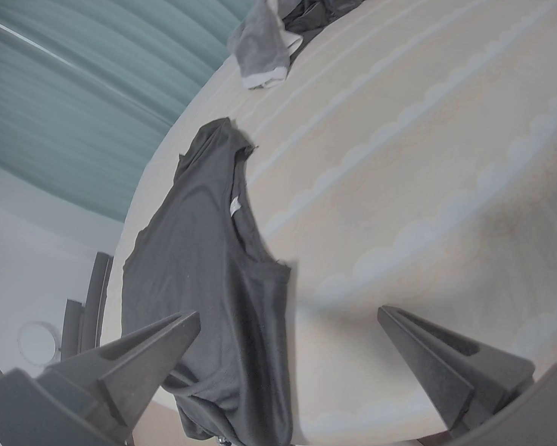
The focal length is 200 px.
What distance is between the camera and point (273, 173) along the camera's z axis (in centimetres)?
19.8

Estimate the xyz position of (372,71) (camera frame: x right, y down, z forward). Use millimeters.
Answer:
(95, -152, 153)

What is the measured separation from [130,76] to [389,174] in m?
1.858

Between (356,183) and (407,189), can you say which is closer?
(407,189)

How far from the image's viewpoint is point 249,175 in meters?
0.229

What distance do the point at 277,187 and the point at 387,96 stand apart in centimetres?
12.9

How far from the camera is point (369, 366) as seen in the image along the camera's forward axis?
8.5cm

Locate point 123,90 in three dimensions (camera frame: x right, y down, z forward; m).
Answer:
(-1.238, -1.029, 1.097)

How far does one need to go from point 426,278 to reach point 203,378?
202 millimetres

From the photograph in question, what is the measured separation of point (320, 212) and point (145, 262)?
0.423 m

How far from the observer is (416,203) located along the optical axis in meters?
0.097

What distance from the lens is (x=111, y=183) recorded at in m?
1.742

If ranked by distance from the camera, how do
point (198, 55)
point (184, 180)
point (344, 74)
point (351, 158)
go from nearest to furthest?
point (351, 158) → point (344, 74) → point (184, 180) → point (198, 55)

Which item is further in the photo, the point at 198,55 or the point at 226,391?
the point at 198,55

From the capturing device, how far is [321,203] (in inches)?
5.71

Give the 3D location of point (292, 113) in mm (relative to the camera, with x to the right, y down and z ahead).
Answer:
(16, -131, 216)

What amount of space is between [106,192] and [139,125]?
100.1 centimetres

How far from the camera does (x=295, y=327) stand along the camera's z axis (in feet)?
0.403

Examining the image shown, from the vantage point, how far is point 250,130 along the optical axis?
271 mm

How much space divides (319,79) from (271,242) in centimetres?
20.9

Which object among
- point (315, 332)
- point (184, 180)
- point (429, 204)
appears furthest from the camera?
point (184, 180)

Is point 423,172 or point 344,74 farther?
point 344,74

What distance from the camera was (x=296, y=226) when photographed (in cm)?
15.3
